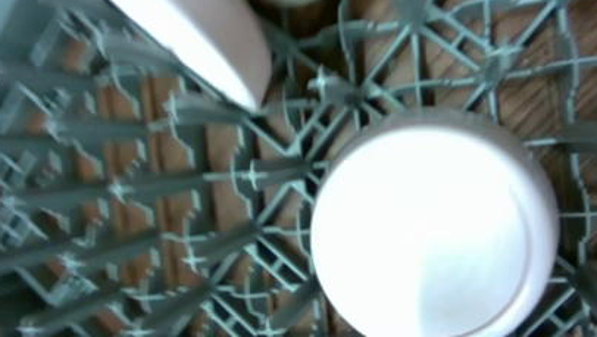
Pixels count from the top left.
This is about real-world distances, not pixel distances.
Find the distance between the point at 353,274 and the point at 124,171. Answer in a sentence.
The estimated distance from the point at 124,171 to the point at 353,274 is 21.1cm.
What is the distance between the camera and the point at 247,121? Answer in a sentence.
The camera depth at the point at 247,121 is 30.4cm.
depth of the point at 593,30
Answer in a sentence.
The camera is separated from the point at 593,30 by 25.7cm.
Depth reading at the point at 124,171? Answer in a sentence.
Along the camera's viewing axis, the point at 124,171 is 34.2cm out.
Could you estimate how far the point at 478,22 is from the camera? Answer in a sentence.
Relative to the camera, the point at 478,22 sits at a depth of 26.8cm.
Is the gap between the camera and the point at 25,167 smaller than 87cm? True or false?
true
